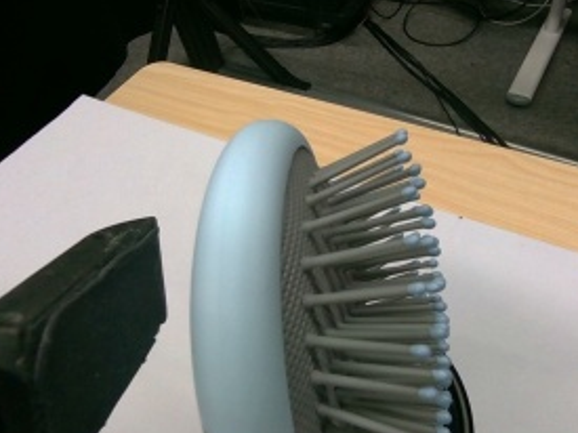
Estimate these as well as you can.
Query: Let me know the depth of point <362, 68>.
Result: 1.473 meters, roughly.
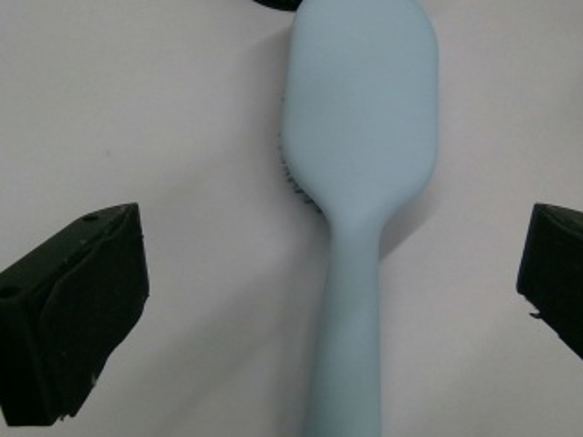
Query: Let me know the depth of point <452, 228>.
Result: 0.201 meters, roughly.
